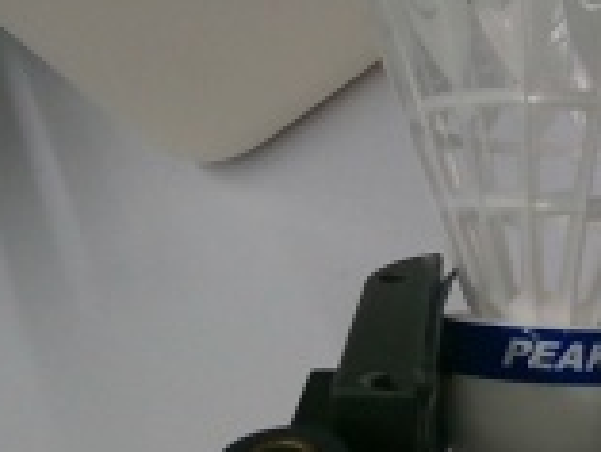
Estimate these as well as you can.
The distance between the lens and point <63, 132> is 35 centimetres.
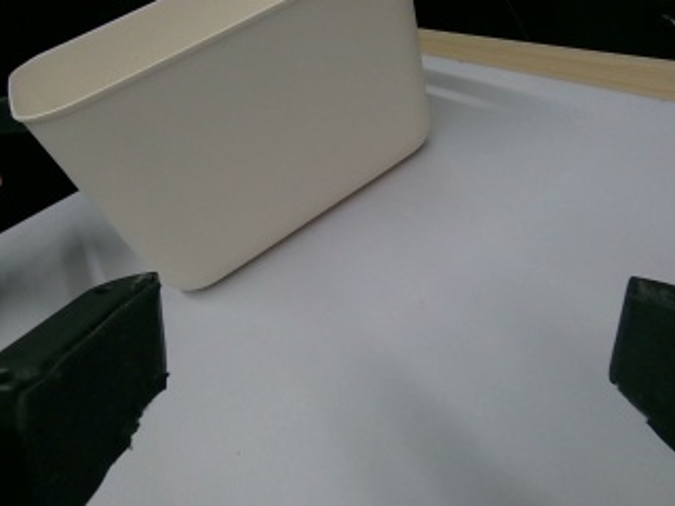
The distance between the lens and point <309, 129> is 29 centimetres.
